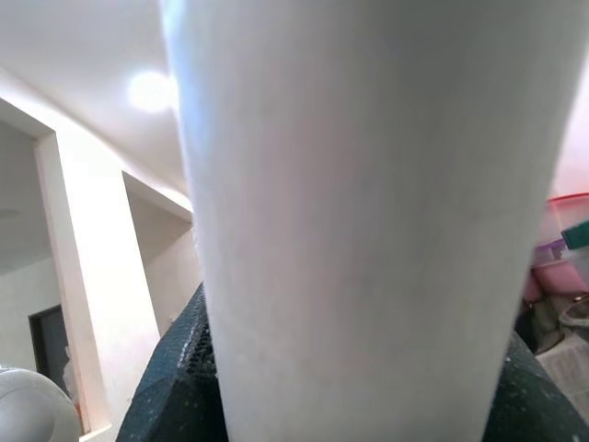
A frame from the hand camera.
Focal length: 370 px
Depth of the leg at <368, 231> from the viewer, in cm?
5.2 cm
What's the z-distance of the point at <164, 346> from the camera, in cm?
6.8 cm
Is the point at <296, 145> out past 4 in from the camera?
no
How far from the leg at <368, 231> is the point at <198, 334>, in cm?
3.8 cm
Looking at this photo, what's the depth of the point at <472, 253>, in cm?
5.3 cm
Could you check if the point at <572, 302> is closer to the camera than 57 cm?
no
